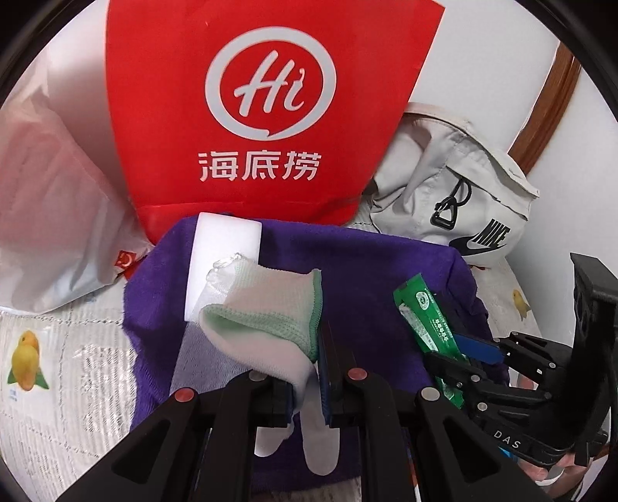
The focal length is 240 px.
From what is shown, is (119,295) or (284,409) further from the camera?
(119,295)

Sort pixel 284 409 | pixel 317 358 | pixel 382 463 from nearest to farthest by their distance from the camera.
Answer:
pixel 382 463 → pixel 284 409 → pixel 317 358

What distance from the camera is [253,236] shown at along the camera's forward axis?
0.568 feet

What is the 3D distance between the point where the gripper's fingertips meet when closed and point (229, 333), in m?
0.05

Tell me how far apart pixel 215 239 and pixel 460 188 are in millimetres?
253

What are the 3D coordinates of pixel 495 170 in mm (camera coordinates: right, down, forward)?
(229, -118, 198)

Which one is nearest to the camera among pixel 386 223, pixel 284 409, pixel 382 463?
pixel 382 463

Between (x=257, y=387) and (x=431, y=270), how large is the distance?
10.24 inches

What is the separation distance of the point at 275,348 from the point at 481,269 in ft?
1.34

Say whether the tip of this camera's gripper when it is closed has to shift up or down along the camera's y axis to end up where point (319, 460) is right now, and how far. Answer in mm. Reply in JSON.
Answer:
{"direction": "down", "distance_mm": 60}

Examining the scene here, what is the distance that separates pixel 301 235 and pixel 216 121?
126mm

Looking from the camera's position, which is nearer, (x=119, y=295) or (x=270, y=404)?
(x=270, y=404)

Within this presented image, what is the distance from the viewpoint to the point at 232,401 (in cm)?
6.4

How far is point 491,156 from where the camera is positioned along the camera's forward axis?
7.19 inches

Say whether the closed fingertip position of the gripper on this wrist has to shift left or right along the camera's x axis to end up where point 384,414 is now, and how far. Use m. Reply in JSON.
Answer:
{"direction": "right", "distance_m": 0.024}

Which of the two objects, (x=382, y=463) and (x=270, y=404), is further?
(x=270, y=404)

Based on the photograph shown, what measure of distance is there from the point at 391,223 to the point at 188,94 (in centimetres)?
25.0

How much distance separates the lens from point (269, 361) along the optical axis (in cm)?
8.3

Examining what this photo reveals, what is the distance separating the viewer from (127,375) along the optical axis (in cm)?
13.6

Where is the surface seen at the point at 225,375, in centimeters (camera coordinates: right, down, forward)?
(-4.3, 5.8, 11.3)

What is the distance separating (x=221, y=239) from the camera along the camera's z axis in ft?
0.53

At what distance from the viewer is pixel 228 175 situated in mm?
169

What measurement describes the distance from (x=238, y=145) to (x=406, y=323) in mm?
223

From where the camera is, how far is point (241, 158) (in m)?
0.16

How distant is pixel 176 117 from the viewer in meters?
0.12

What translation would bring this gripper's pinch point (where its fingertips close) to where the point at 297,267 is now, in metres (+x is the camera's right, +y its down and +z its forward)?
(-0.007, -0.036, 0.099)

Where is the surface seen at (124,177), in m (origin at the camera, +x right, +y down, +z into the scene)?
(-0.145, -0.073, 0.139)
